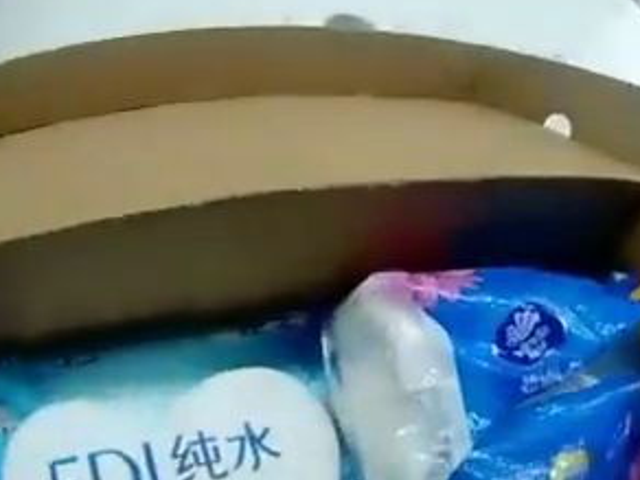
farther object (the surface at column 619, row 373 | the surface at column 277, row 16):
The surface at column 277, row 16.
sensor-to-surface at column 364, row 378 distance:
0.121 m.
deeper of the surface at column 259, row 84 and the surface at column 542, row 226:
The surface at column 259, row 84.
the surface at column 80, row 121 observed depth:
0.210 m.
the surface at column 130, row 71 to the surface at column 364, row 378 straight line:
0.193 m.
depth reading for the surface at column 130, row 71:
0.214 m.
